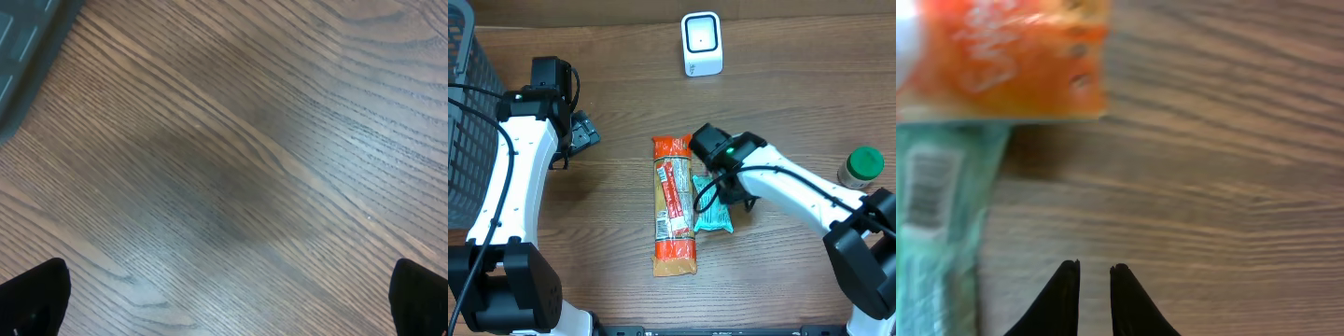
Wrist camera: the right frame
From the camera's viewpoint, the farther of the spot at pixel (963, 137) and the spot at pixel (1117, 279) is the spot at pixel (963, 137).
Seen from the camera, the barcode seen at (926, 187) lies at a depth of 0.098 metres.
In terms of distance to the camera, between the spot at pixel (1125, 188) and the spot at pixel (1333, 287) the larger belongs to the spot at pixel (1333, 287).
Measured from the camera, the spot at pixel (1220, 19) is 0.124 metres away.
